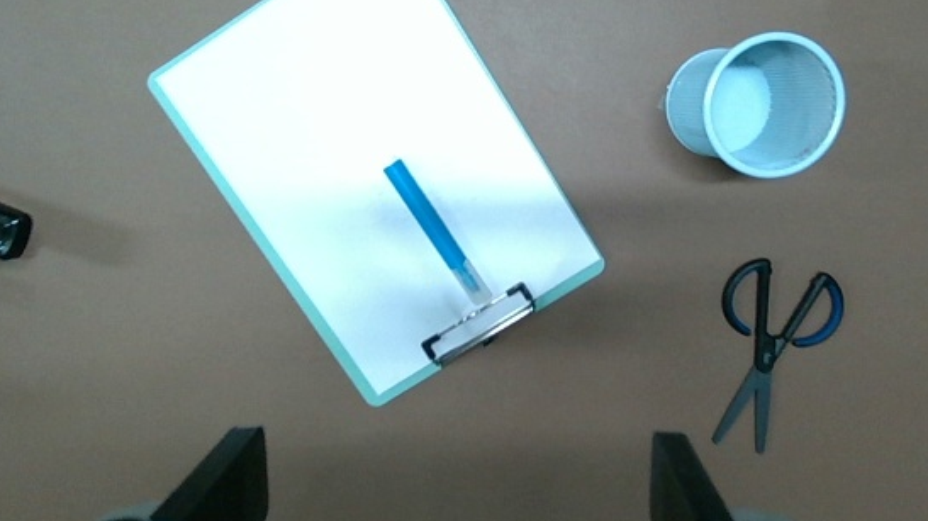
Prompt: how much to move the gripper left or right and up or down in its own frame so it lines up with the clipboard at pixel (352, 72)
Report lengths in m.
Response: It's 0.103m left and 0.124m up in the gripper's frame.

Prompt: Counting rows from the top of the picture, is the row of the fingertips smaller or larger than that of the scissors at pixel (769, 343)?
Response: The row number is larger for the fingertips.

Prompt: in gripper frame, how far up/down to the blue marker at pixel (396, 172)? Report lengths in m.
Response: Go 0.050m up.

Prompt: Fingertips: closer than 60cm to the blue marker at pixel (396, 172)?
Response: Yes.

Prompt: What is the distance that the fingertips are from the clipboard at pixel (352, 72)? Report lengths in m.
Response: About 0.381m straight-line.

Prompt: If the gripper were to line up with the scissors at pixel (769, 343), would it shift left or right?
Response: Confirmed: right.

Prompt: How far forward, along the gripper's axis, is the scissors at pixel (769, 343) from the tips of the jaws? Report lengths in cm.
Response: The scissors at pixel (769, 343): 35.4cm.

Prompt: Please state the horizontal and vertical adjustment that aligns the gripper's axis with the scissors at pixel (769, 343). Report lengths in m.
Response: The alignment correction needed for the scissors at pixel (769, 343) in the gripper's own frame is 0.225m right and 0.090m down.

